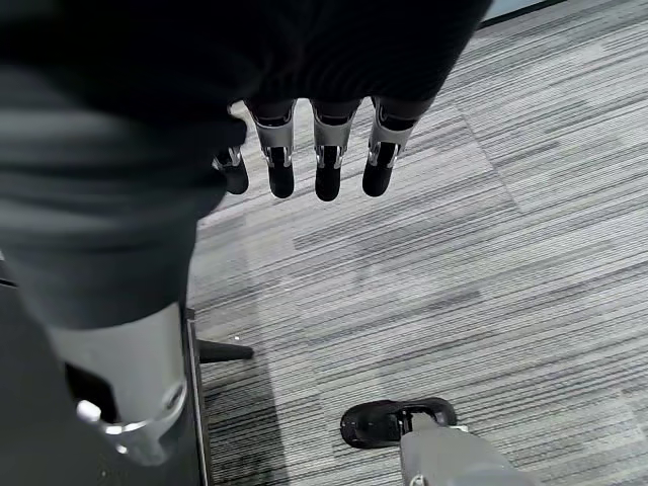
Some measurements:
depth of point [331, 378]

573 millimeters.

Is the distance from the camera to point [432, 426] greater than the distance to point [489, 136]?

No.

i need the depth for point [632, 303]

499 millimeters.

